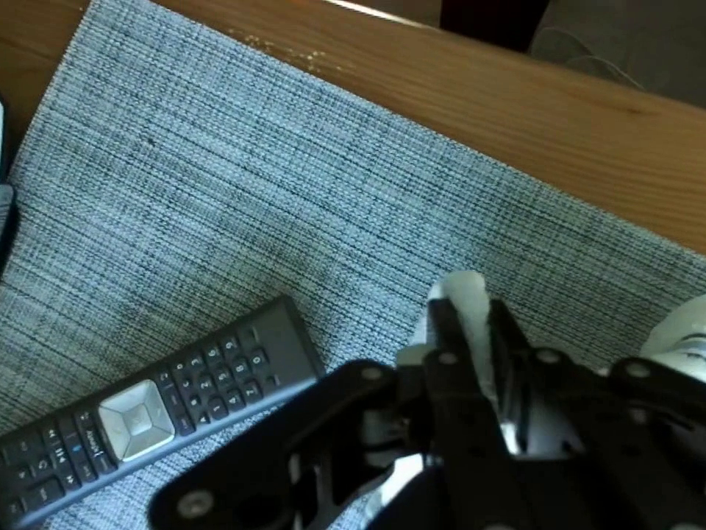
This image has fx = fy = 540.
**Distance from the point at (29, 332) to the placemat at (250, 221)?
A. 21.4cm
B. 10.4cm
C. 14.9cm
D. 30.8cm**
C. 14.9cm

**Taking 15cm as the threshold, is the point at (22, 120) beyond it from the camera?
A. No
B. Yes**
B. Yes

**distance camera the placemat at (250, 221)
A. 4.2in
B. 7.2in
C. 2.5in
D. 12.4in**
D. 12.4in

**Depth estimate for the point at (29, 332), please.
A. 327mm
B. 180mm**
A. 327mm

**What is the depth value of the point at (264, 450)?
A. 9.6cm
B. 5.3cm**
A. 9.6cm

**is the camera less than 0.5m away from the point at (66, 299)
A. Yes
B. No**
A. Yes

